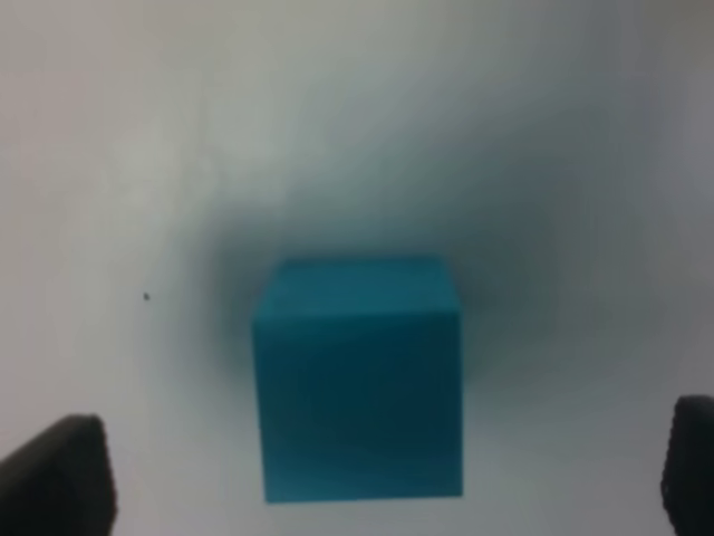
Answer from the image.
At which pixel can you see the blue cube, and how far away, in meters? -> (x=359, y=379), 0.126 m
